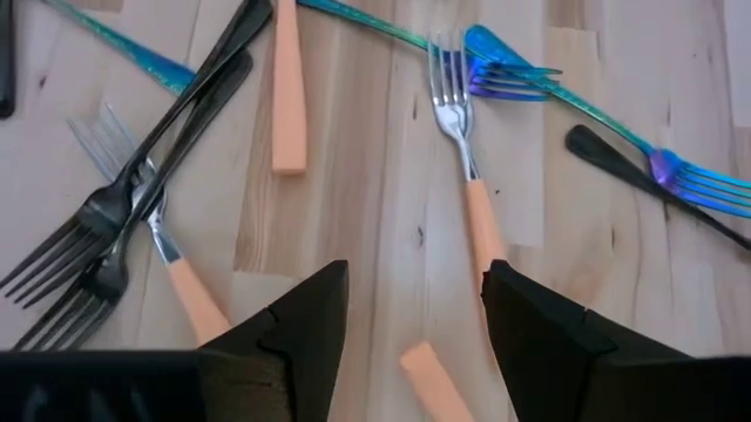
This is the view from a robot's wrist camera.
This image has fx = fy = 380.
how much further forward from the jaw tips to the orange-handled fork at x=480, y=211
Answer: I'd say 11cm.
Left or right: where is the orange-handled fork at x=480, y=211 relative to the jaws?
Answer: That's right.
